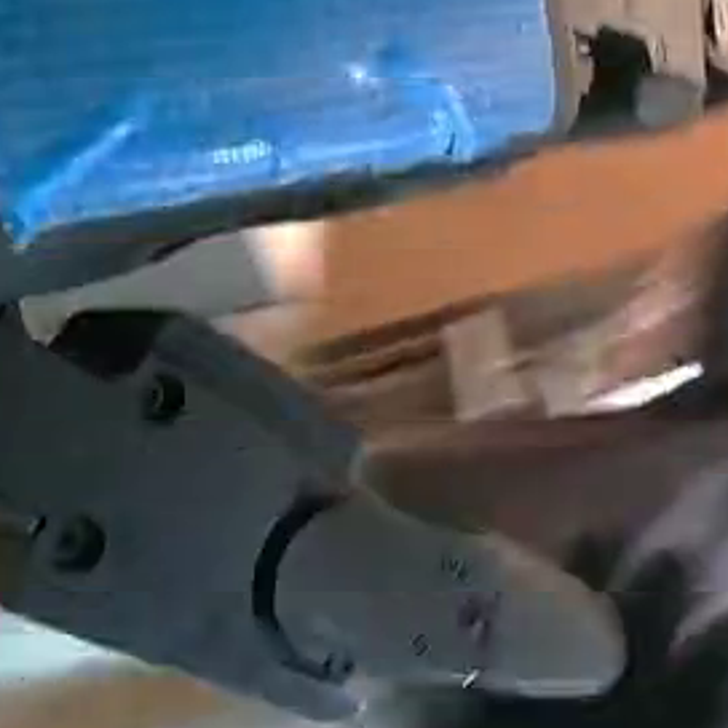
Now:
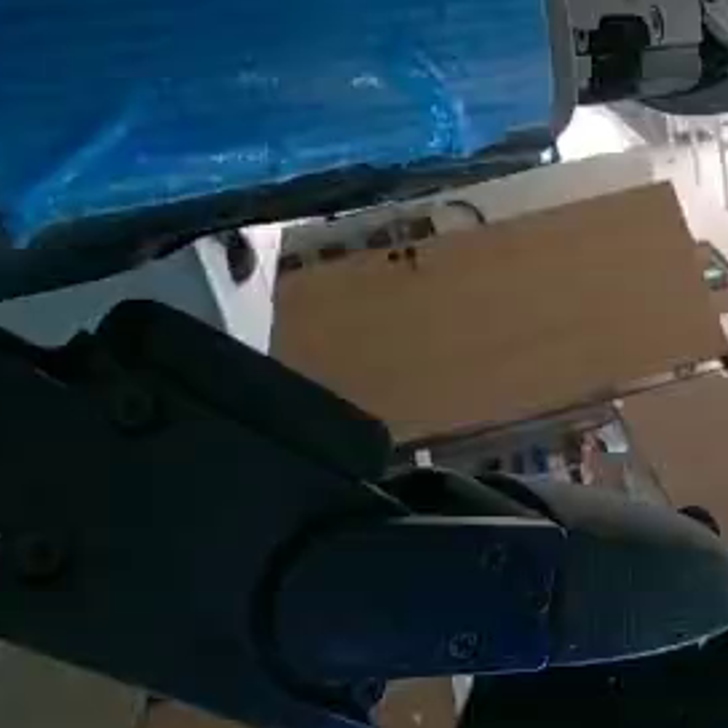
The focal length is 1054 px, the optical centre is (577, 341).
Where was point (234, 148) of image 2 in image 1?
on the gripper
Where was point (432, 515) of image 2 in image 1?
on the gripper
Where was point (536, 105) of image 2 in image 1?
on the gripper
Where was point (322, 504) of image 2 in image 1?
on the gripper
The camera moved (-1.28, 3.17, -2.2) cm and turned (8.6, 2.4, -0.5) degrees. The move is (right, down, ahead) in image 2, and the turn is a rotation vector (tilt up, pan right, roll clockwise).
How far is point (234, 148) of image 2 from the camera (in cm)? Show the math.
Same point in image 1: it moves with the camera, so can't triangulate
Estimated depth: about 6.2 cm
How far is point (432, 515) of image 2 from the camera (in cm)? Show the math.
Same point in image 1: it moves with the camera, so can't triangulate
Estimated depth: about 8.4 cm
